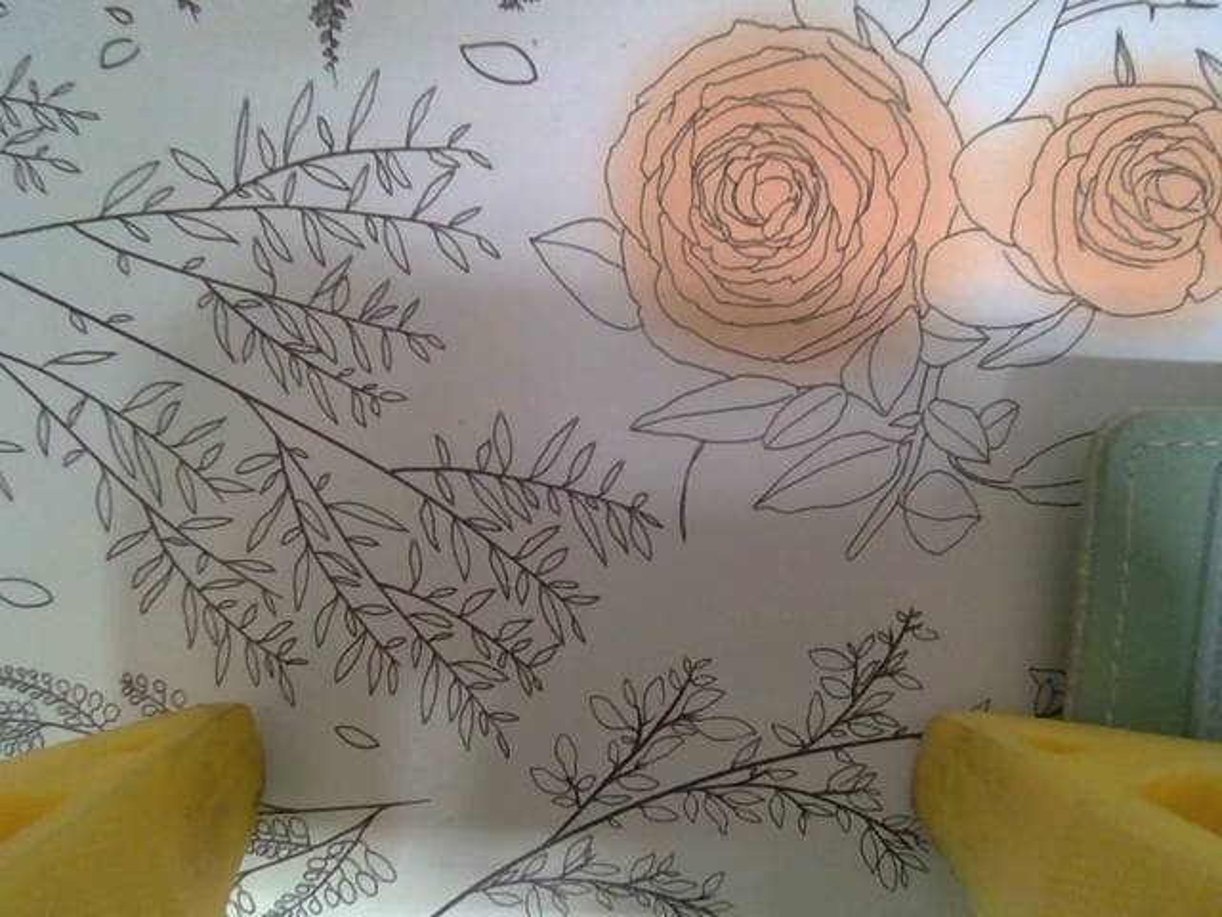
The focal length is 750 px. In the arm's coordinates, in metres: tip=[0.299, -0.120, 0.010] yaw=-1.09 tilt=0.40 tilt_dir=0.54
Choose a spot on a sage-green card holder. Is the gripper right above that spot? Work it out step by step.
Sage-green card holder: at (1148, 606)
Going straight down, the gripper lands at: (631, 732)
Gap right in the picture ≈ 0.058 m
Gap up in the picture ≈ 0.017 m
Picture right, in the arm's axes = (cos(yaw), sin(yaw)) = (cos(-1.09), sin(-1.09)) = (0.462, -0.887)
Picture up, in the arm's axes = (-sin(yaw), cos(yaw)) = (0.887, 0.462)
Move = gap right × picture right + gap up × picture up = 0.058 × (0.462, -0.887) + 0.017 × (0.887, 0.462) = (0.042, -0.044) m
Target = tip + move = (0.299, -0.120) + (0.042, -0.044) = (0.341, -0.164) m
Length of the move = √(0.042² + (-0.044)²) = 0.061 m
Lined up (within 0.02 m)? 0.061 ≥ 0.02, so no
